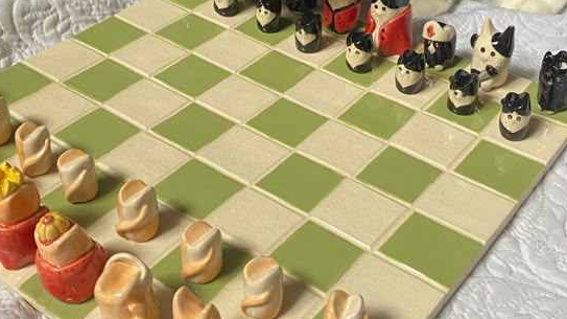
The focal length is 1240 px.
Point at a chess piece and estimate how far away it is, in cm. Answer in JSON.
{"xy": [9, 215], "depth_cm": 56.8}
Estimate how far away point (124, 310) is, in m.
0.54
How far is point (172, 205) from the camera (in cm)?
61.2
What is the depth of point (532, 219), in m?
0.62
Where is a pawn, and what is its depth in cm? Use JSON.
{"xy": [201, 252], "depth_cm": 56.1}
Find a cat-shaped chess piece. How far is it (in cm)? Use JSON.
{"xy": [492, 54], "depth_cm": 67.6}
